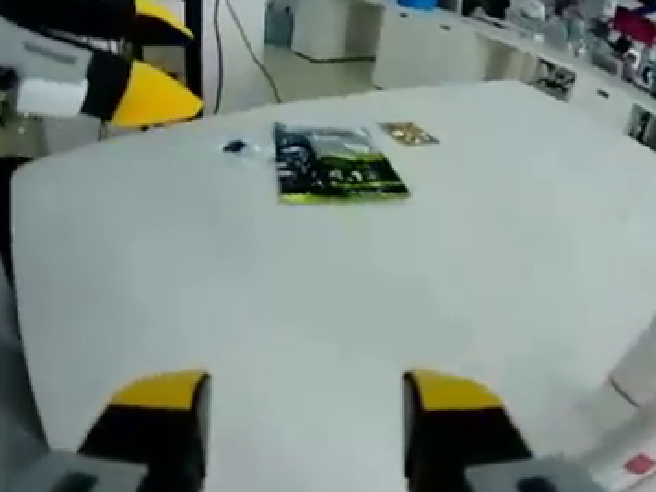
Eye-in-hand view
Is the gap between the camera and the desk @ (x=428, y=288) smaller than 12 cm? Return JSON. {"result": false}
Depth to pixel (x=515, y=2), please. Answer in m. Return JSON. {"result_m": 4.038}
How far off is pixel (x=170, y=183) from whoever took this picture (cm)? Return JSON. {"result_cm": 32.1}
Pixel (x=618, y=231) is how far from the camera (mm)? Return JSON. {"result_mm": 371}
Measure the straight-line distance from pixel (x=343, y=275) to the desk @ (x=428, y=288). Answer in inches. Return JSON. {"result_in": 2.4}
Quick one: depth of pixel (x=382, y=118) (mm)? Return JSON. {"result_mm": 509}
